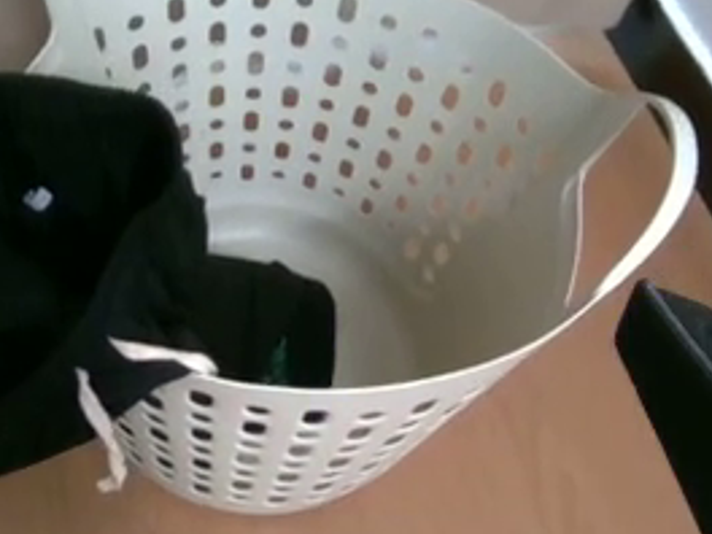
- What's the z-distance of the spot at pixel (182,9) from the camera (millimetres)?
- 688 mm.
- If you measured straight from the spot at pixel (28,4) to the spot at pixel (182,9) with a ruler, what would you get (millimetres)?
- 259 mm.
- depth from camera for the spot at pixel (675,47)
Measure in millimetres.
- 1073 mm.
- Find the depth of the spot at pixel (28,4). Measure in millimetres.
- 856 mm.
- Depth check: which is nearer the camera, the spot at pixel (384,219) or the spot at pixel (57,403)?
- The spot at pixel (57,403).
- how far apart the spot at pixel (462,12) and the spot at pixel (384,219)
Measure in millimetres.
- 234 mm.
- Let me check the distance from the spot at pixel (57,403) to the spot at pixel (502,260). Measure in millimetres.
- 388 mm.
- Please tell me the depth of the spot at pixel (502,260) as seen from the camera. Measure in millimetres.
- 705 mm.
